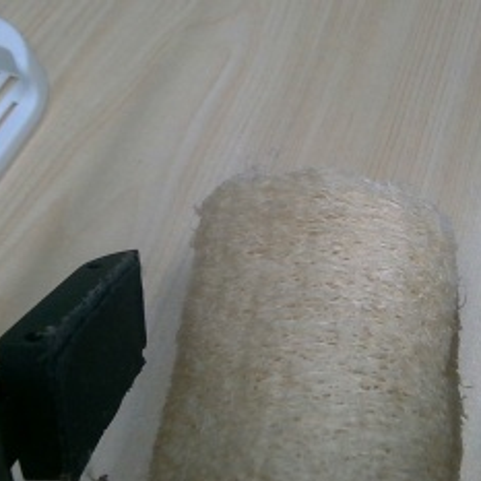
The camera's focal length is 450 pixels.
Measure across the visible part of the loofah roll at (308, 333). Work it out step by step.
Real size ≈ 5.6 cm
Edge pixels: (180, 333), (457, 333)
Size in pixels = 457 - 180 = 277 px
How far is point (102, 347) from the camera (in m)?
0.076
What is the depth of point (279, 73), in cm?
18.0
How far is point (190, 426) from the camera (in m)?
0.079
